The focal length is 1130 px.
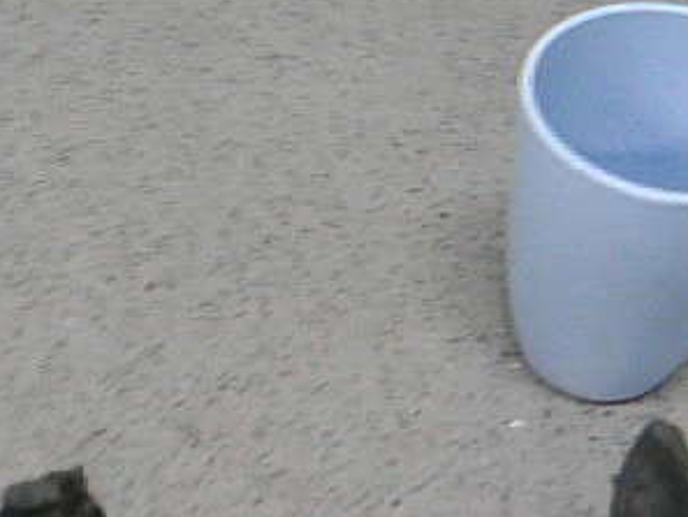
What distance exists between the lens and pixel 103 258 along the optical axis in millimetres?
401

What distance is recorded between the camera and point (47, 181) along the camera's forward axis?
1.398ft

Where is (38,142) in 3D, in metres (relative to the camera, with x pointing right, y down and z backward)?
(-0.116, -0.044, -0.440)

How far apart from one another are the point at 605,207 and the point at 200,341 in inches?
6.02

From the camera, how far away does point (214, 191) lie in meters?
0.423

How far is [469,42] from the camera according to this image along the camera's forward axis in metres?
0.485

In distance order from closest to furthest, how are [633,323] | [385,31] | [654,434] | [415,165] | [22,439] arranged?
1. [654,434]
2. [633,323]
3. [22,439]
4. [415,165]
5. [385,31]

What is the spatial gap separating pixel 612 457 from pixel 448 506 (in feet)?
0.180

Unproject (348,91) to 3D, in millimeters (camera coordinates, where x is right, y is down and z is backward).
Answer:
(2, -67, -463)

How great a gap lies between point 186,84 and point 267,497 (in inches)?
7.68

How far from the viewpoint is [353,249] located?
404mm

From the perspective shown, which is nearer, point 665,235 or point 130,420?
point 665,235

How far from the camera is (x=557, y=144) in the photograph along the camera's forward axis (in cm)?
28.5

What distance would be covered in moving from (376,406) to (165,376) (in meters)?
0.069

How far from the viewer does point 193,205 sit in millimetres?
419

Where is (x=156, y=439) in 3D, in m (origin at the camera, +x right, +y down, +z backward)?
(-0.058, 0.056, -0.350)

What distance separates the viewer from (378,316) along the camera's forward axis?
0.383 metres

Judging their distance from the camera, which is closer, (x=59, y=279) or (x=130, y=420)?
(x=130, y=420)

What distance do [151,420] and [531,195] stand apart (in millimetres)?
139

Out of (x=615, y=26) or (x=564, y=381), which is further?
(x=564, y=381)

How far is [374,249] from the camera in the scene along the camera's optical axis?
1.327 ft

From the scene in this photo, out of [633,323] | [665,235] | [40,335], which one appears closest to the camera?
[665,235]

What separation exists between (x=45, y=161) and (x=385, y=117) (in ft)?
0.431
